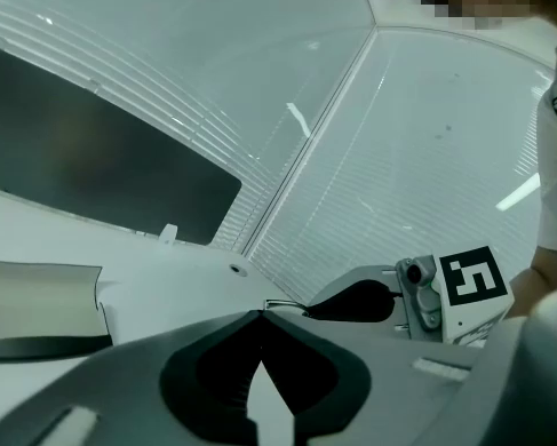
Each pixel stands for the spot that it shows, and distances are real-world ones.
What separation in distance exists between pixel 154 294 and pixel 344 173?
0.67 metres

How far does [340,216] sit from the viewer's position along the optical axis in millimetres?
599

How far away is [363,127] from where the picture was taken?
0.62 m

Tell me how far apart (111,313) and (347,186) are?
2.289 ft

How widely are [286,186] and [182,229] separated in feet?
1.46

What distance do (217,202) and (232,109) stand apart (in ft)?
0.90

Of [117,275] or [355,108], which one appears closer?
[117,275]

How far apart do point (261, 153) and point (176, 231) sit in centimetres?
37.6

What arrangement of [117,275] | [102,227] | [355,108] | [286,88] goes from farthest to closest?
[355,108], [286,88], [102,227], [117,275]

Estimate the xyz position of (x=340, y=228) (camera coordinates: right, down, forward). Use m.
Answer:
(0.215, 0.017, 0.590)

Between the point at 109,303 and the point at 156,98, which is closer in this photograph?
the point at 109,303

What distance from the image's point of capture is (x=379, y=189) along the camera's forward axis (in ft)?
1.80

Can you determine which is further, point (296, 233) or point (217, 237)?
point (296, 233)

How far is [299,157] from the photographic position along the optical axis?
70.5 cm

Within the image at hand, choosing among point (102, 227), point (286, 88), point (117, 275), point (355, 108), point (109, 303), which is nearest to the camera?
point (109, 303)

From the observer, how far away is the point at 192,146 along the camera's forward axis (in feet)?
1.31

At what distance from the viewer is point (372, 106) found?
0.62 meters

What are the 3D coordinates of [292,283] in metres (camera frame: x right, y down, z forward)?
(0.053, 0.225, 0.626)

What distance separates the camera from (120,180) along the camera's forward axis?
10.44 inches

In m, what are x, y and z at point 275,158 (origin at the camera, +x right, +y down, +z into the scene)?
(-0.011, -0.244, 0.631)

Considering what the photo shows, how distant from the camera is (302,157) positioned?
71.0cm

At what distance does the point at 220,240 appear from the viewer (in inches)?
23.80

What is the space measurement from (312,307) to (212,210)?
0.40 metres
